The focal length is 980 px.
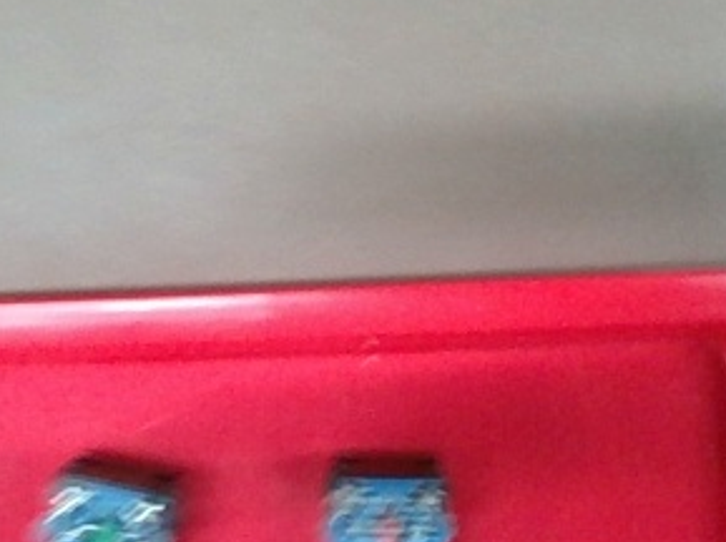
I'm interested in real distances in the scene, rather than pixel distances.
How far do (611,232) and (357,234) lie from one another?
76 mm

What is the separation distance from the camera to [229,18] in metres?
0.288

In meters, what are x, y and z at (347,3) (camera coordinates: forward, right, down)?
(0.288, -0.005, -0.079)

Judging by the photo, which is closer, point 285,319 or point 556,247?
point 285,319

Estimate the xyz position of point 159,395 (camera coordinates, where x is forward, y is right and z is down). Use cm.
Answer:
(29.8, -6.3, 3.8)

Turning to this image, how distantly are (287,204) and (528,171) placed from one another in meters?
0.073

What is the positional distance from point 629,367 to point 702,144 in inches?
2.77

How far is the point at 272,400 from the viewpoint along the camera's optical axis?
0.979 ft

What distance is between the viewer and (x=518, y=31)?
288mm

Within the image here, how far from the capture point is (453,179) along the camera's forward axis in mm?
293

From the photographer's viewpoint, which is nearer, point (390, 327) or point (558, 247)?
point (390, 327)

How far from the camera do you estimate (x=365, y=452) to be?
0.298m

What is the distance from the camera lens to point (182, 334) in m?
0.271

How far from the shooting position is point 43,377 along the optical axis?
298 mm

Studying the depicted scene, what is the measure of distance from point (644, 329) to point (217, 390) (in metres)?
0.129

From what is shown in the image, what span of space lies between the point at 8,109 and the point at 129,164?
0.040m

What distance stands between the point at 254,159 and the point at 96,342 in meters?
0.071

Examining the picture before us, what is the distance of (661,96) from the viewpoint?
29.0cm

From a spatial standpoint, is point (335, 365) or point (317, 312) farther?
point (335, 365)

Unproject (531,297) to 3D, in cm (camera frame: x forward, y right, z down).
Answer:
(26.6, 4.6, 0.7)

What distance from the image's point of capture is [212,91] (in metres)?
0.291
